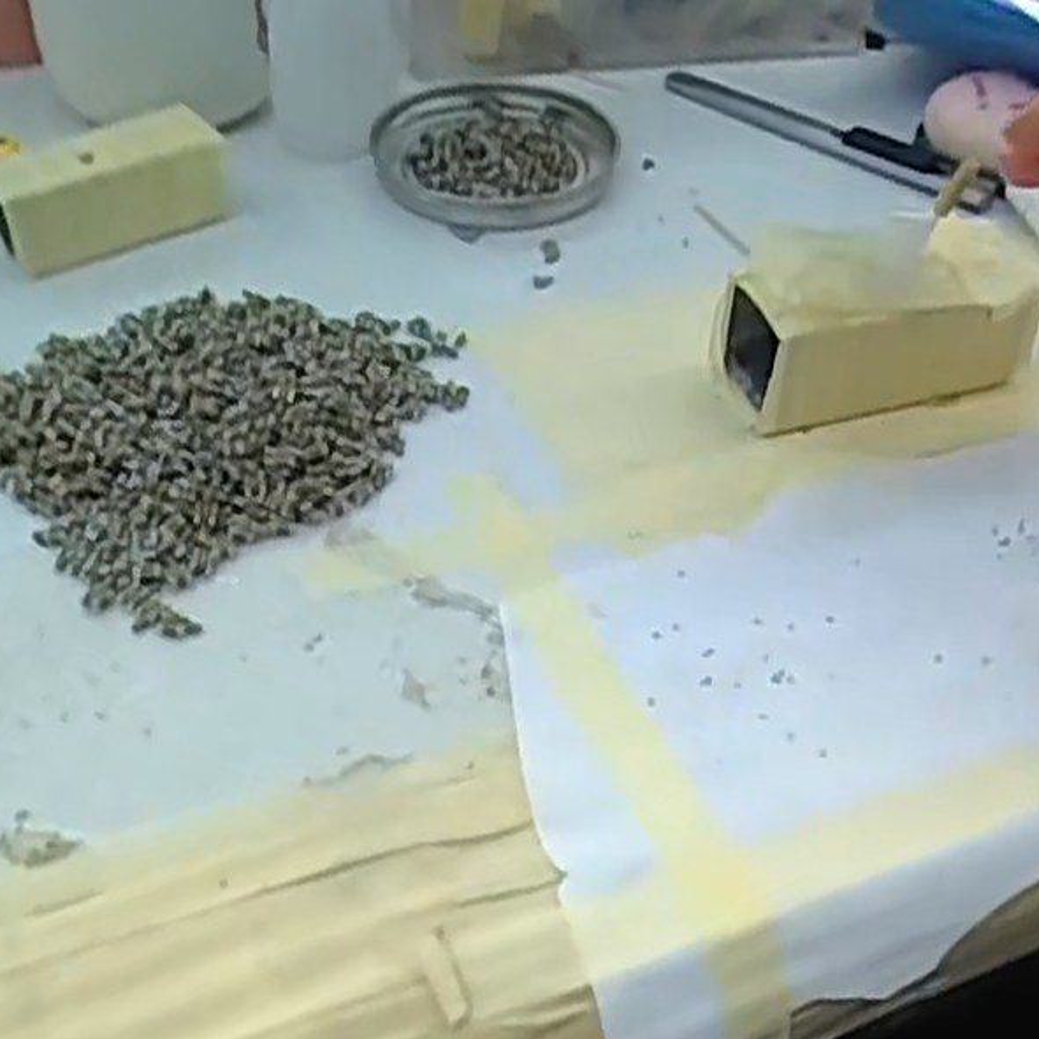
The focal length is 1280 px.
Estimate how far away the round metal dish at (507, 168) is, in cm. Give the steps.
Edges: (370, 155), (617, 155)
True span ≈ 8.1 cm
Apparent span = 617 − 370 = 247 px
Depth = focal length × true span / apparent span = 1280 × 8.1 / 247 = 42.0 cm
